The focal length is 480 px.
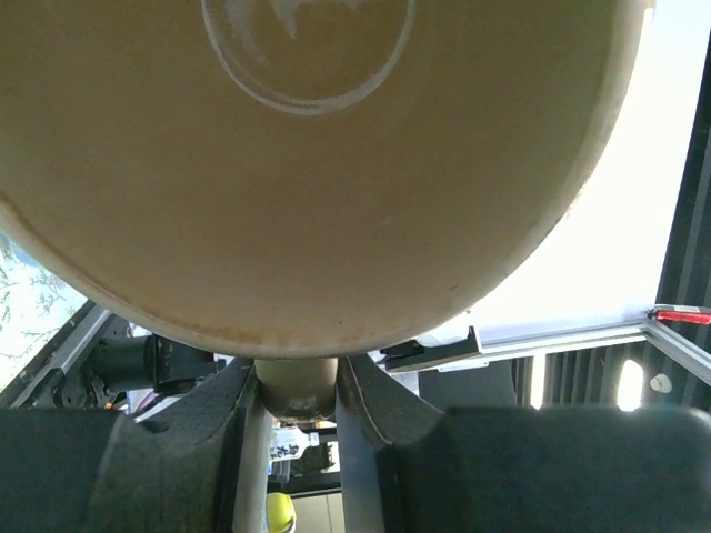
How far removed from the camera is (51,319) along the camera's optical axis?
459 mm

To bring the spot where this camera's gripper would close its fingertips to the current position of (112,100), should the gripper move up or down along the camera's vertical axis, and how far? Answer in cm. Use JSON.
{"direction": "up", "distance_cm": 5.3}

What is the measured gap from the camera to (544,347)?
968 mm

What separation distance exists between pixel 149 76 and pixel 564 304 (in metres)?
1.002

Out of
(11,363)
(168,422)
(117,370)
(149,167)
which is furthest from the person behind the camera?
(117,370)

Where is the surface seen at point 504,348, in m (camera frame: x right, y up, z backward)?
(0.294, -0.163, -0.977)

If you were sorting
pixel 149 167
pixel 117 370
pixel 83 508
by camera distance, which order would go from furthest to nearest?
pixel 117 370 → pixel 149 167 → pixel 83 508

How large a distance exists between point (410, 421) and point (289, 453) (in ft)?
3.318

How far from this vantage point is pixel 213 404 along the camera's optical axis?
0.266 feet

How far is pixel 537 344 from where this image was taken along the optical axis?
0.968 metres

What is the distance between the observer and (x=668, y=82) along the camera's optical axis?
2.706 feet

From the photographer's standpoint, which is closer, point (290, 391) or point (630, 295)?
point (290, 391)

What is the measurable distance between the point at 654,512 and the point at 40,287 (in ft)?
1.743

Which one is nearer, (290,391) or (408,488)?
(408,488)

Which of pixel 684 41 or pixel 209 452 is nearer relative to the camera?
pixel 209 452

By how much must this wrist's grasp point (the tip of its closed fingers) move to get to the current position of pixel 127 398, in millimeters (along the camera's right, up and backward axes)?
(-270, -144, -422)

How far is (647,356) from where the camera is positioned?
2772 mm

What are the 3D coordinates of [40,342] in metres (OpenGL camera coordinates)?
(-0.306, -0.074, -0.434)

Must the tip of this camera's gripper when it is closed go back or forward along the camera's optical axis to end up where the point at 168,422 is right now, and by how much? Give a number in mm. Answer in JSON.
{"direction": "back", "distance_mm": 78}

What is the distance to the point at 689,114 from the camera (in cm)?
84.9

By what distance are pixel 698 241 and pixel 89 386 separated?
2670 millimetres

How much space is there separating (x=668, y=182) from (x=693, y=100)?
13.8 cm

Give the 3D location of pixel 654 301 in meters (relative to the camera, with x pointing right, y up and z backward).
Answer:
(0.587, -0.069, -0.991)

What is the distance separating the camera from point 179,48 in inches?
3.91

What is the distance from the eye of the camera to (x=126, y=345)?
53.9cm

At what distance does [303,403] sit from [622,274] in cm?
100.4

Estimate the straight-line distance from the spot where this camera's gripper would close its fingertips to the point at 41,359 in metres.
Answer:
0.416
